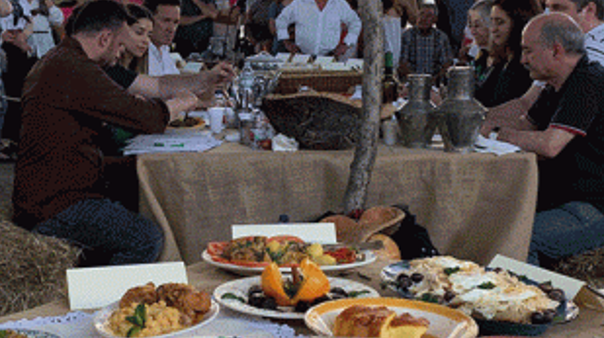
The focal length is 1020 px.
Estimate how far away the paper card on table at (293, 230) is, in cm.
273.4
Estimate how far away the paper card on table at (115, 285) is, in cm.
221.1
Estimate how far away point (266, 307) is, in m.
2.12
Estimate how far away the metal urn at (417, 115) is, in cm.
410.2
